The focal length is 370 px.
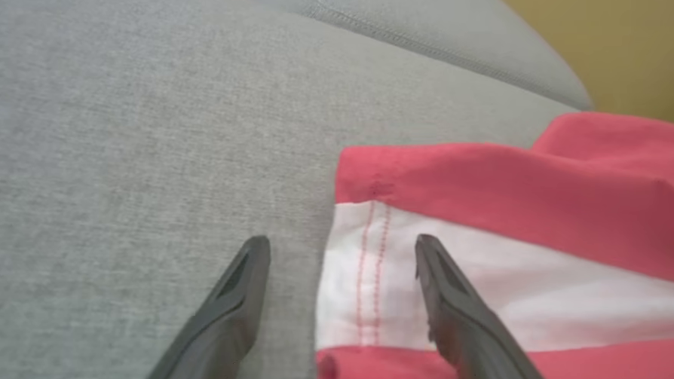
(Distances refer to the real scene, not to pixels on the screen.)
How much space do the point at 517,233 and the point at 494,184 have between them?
0.022 metres

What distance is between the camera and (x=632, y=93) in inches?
24.99

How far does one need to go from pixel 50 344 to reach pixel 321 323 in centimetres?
6.2

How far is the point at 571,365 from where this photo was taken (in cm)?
10.5

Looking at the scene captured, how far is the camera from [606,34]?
0.699m

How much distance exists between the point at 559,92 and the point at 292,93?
21.89 inches

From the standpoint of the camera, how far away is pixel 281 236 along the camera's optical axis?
0.116 m

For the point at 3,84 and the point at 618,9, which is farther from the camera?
the point at 618,9

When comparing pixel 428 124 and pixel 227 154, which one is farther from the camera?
pixel 428 124

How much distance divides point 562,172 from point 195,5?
0.213 meters

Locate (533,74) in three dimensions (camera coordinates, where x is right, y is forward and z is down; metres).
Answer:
(0.298, 0.567, -0.174)

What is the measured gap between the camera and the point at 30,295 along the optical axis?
81 millimetres

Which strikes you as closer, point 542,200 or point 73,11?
point 542,200

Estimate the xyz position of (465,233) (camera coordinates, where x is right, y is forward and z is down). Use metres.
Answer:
(0.045, 0.129, 0.016)

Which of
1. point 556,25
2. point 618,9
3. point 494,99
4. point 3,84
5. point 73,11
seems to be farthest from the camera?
point 556,25

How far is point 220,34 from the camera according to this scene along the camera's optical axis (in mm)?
202

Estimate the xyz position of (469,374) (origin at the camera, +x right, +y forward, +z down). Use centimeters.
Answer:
(2.6, 7.0, 3.7)

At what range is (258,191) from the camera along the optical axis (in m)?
0.126

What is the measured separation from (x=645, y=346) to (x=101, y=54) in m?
0.227

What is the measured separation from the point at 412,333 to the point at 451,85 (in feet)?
0.699

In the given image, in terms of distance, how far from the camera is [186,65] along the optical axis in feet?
0.544

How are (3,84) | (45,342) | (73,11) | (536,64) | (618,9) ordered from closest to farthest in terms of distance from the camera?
(45,342), (3,84), (73,11), (536,64), (618,9)

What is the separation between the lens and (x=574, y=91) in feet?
1.981
